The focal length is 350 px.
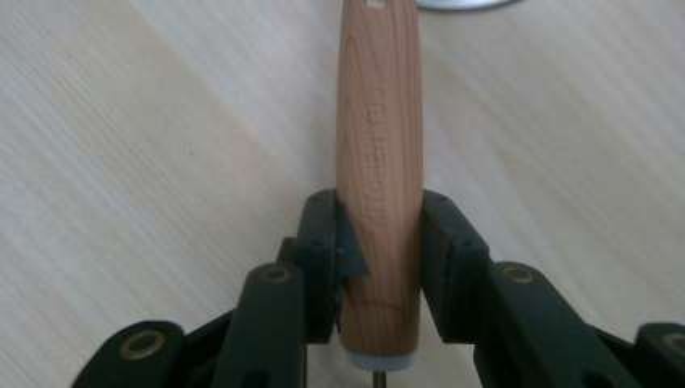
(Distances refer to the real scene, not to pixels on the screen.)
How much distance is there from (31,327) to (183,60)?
10.4 cm

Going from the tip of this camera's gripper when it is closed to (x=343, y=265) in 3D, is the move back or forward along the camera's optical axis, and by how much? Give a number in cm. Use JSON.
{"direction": "back", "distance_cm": 2.7}

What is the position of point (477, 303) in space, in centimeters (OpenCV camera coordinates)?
(2.9, 2.4, 7.5)

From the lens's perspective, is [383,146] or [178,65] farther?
[178,65]

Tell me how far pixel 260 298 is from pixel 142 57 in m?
0.107

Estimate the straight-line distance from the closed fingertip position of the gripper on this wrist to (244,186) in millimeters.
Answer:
46

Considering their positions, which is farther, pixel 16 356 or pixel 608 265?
pixel 608 265

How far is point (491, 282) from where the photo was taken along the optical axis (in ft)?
0.224

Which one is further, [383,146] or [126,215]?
[126,215]

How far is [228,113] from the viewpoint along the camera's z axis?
126 mm

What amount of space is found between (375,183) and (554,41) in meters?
0.109

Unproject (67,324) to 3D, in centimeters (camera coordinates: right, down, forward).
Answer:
(-9.3, 4.4, 11.8)

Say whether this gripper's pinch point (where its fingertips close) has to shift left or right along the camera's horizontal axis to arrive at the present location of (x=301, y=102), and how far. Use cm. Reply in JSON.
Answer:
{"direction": "left", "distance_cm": 2.4}

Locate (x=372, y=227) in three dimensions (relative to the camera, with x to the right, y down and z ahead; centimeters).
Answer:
(0.8, 0.8, 8.7)

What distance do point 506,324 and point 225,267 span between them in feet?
0.308

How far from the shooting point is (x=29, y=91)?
0.395ft

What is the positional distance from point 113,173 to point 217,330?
0.086 m

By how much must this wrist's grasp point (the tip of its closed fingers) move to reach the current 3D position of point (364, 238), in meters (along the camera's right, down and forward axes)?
(-0.003, 0.005, -0.025)

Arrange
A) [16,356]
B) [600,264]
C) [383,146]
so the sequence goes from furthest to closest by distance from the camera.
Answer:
[600,264] > [16,356] > [383,146]

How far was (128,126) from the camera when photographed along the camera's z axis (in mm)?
123

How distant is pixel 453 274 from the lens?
74 mm

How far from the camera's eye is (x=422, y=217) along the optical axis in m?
0.091

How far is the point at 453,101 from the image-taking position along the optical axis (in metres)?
0.134

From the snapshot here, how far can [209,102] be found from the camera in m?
0.125

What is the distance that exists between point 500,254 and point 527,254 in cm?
1.1

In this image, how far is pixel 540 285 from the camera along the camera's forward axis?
0.217 ft

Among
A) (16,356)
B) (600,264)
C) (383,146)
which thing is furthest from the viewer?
(600,264)
